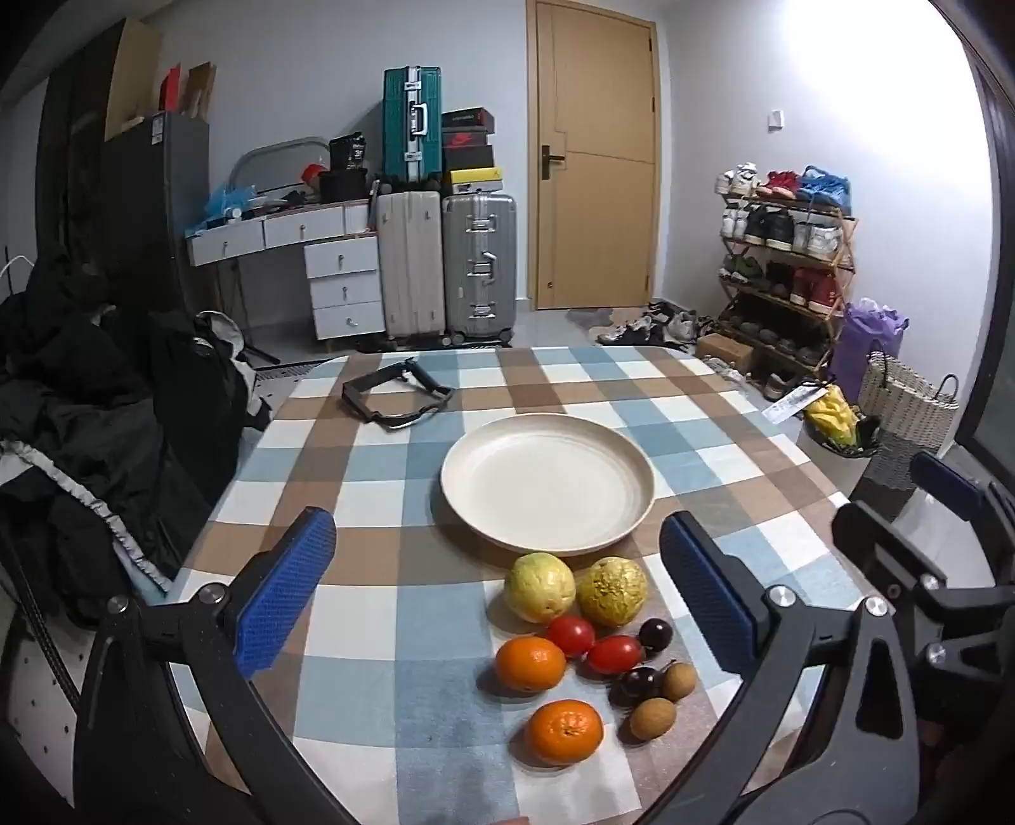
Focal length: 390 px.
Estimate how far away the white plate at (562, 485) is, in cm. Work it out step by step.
Real span ~ 19.5 cm
Edges: (440, 476), (653, 490)
Apparent span = sqrt((653 - 440)**2 + (490 - 476)**2) = 213 px
Depth = focal length * real span / apparent span = 390 * 19.5 / 213 = 35.7 cm
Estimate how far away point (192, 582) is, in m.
0.230
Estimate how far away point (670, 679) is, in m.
0.172
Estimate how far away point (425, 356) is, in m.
0.654
